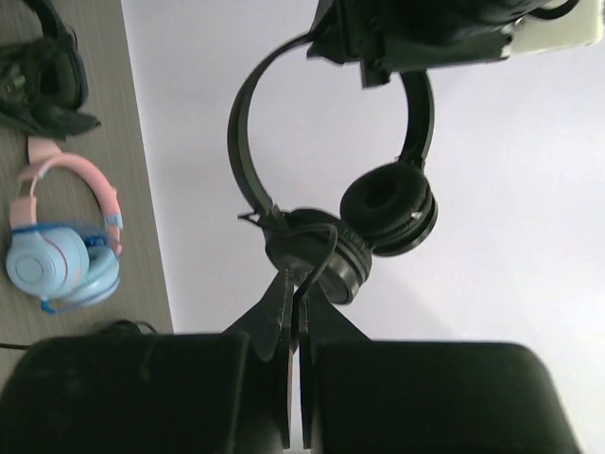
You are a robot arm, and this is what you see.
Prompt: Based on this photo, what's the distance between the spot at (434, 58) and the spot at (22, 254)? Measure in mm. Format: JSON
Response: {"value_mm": 463}

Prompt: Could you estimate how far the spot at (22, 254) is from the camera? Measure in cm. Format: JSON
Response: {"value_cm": 41.5}

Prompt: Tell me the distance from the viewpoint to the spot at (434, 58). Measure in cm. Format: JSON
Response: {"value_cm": 19.8}

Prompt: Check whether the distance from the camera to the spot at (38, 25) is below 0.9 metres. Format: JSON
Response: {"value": true}

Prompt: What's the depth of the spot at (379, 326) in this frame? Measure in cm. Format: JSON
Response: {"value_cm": 78.2}

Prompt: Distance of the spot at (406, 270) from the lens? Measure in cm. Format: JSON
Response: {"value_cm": 74.6}

